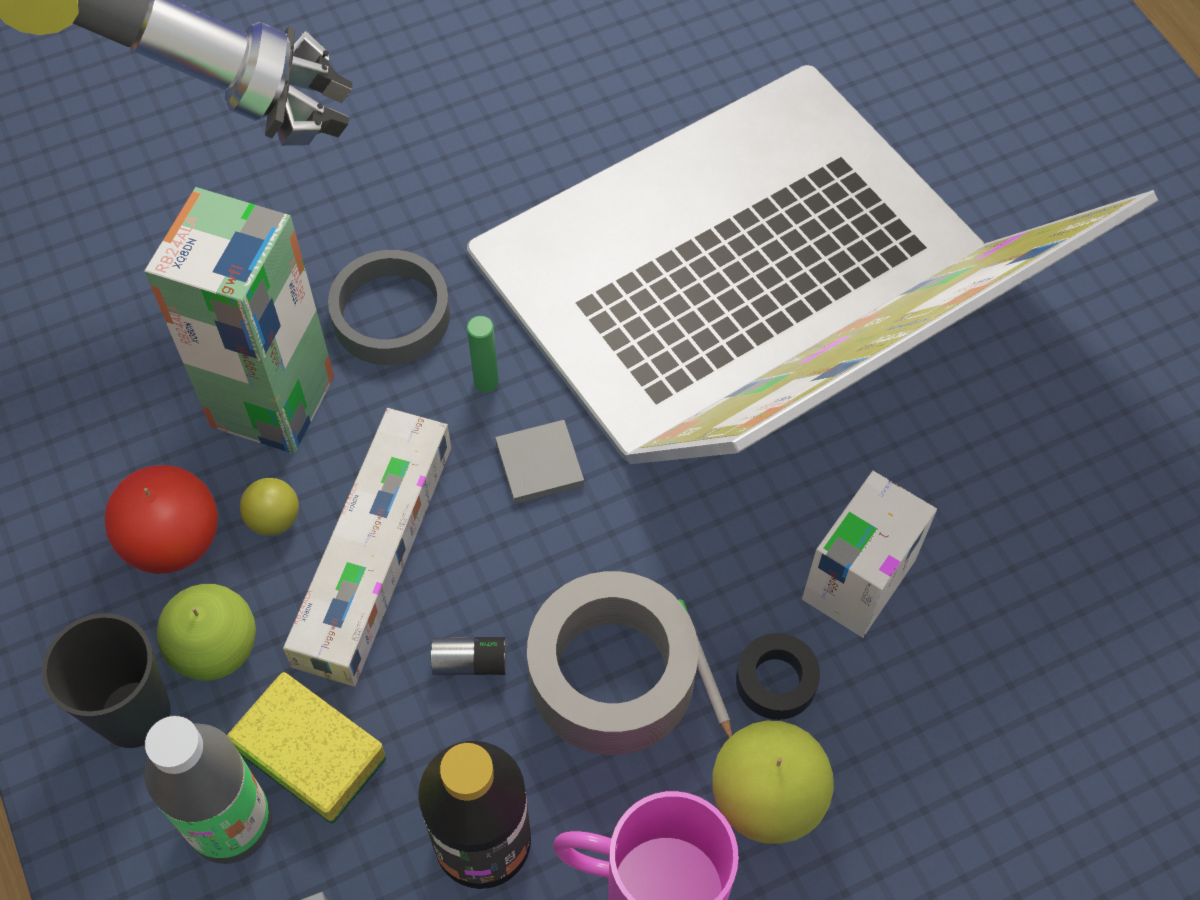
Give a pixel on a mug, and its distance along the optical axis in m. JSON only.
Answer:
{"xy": [661, 851], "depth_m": 1.030}

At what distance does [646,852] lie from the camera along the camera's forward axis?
1.030m

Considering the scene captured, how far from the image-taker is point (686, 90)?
1351mm

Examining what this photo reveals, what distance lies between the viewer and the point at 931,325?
1.002m

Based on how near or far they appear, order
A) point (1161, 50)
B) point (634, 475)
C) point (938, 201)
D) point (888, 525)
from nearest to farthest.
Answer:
point (888, 525) → point (634, 475) → point (938, 201) → point (1161, 50)

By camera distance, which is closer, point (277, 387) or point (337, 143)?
point (277, 387)

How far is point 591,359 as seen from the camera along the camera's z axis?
1.205m

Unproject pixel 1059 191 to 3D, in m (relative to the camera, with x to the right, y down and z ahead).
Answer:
(0.379, -0.213, 1.300)

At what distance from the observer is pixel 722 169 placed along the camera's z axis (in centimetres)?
129.5

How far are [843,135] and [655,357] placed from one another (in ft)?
0.893

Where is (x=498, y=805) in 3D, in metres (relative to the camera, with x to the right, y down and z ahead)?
(-0.060, 0.208, 0.923)

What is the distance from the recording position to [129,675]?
1076mm

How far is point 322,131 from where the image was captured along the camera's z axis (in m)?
1.123

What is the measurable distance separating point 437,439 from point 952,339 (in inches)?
16.16

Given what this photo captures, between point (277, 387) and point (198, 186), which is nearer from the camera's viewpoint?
point (277, 387)

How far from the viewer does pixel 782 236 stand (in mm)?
1261

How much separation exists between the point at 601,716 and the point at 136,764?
317 mm

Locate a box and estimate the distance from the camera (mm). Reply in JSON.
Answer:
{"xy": [867, 553], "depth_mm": 1046}

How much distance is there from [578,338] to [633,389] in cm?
6.2
